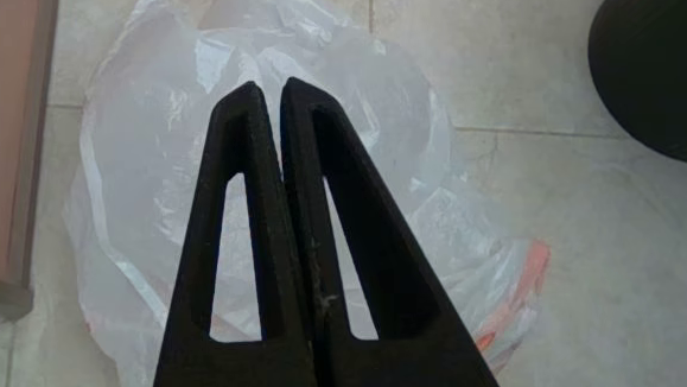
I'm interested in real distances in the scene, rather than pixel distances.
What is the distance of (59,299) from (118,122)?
8.58 inches

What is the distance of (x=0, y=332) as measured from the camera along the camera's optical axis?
62.5 centimetres

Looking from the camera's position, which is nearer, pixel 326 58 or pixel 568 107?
pixel 326 58

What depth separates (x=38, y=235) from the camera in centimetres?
65.3

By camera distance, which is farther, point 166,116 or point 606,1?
point 606,1

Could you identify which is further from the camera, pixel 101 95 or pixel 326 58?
pixel 326 58

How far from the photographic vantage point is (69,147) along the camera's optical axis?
692mm

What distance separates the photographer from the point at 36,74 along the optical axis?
24.85 inches

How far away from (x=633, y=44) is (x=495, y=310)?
0.256 metres

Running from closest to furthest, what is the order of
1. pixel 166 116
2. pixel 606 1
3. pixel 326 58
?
pixel 166 116 → pixel 326 58 → pixel 606 1

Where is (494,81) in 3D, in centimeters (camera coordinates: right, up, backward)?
(14.2, 11.1, -78.6)

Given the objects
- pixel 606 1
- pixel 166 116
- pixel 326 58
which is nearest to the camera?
pixel 166 116

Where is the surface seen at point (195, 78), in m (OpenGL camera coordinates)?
(-0.100, 0.077, -0.510)

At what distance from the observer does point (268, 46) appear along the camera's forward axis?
24.85 inches

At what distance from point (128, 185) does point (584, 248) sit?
43.8 centimetres

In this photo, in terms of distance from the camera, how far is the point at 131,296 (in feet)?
1.753

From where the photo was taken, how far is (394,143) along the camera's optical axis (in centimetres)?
66.1

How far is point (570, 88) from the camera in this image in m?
0.800

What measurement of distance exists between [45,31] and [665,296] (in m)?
0.602

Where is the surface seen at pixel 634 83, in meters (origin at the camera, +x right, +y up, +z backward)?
(0.247, 0.097, -0.722)

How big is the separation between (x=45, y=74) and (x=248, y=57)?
0.697ft

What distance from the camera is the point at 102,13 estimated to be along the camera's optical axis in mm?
725

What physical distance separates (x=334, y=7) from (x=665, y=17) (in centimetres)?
28.2
